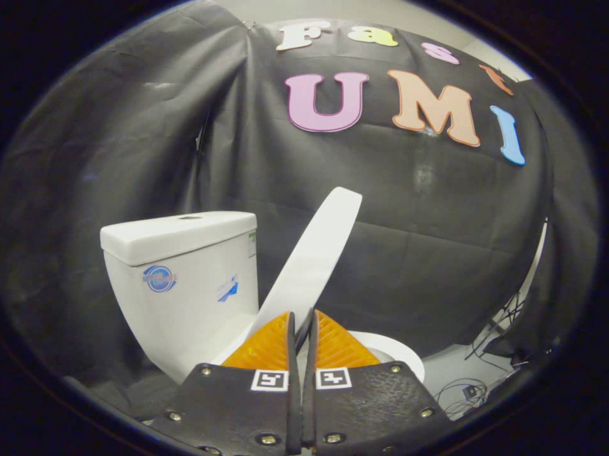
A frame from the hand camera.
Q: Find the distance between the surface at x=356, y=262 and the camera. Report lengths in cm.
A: 70.3cm
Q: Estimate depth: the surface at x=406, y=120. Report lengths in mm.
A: 591mm
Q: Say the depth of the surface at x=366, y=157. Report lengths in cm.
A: 66.3cm
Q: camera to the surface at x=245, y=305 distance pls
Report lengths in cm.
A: 47.7cm
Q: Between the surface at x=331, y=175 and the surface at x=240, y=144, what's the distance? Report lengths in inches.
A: 15.5in
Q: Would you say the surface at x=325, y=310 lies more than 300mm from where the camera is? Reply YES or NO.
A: YES
